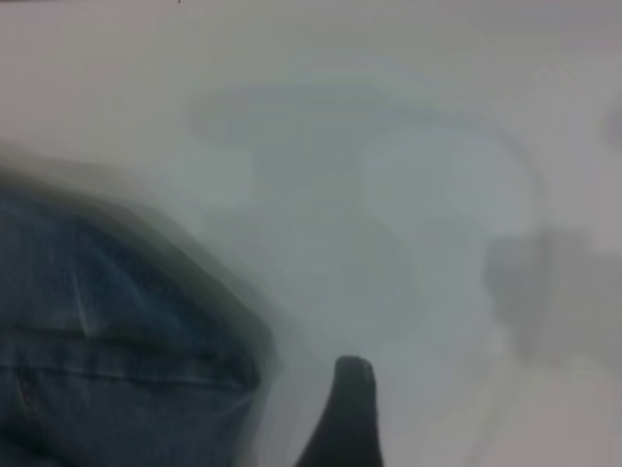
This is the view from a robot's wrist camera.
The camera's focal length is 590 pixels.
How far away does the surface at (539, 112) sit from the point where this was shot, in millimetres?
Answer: 254mm
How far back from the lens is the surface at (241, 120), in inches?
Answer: 12in
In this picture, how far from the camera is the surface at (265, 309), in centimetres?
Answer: 30cm
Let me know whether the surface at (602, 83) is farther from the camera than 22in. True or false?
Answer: False
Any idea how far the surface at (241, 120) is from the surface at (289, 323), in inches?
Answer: 4in
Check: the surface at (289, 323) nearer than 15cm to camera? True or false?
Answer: False
